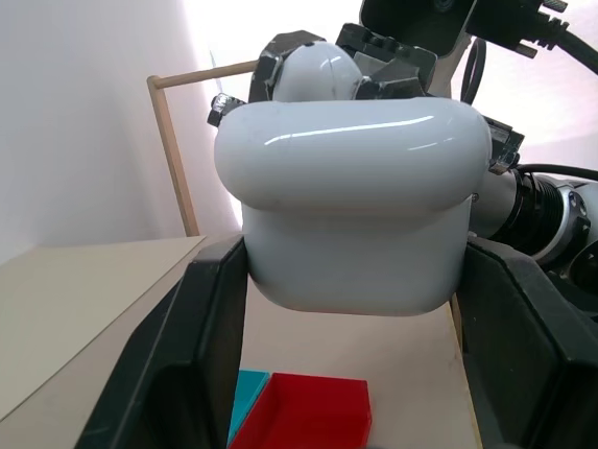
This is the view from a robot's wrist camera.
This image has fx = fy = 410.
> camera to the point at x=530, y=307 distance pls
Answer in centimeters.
roughly 7 centimeters
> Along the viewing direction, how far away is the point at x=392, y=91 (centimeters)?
roughly 11 centimeters
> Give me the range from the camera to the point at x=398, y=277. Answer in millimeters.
roughly 90 millimeters
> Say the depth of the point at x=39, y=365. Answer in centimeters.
roughly 44 centimeters
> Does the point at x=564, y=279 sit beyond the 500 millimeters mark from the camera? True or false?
false
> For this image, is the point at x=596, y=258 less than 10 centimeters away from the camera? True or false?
false
